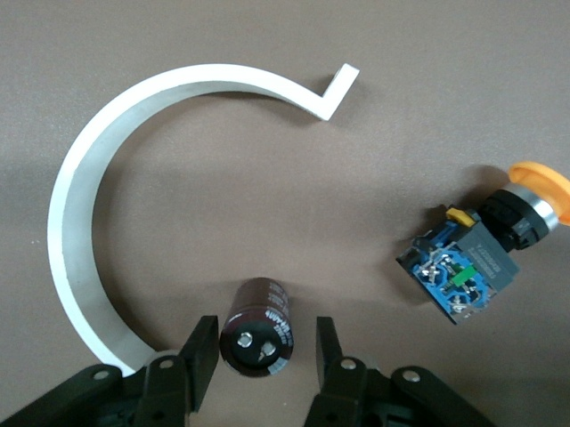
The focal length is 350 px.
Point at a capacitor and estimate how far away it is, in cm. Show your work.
Position in the image: (256, 326)
Edge pixels: (223, 327), (291, 327)
Size in the image = 291 - 223 = 68 px
Real size ≈ 2.7 cm
Distance from the camera = focal length × real size / size in the image = 350 × 2.7 / 68 = 13.9 cm
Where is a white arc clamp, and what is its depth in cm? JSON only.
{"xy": [75, 204], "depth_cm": 15.7}
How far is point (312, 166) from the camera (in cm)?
17.4
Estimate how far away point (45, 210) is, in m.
0.173
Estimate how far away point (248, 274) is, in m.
0.180
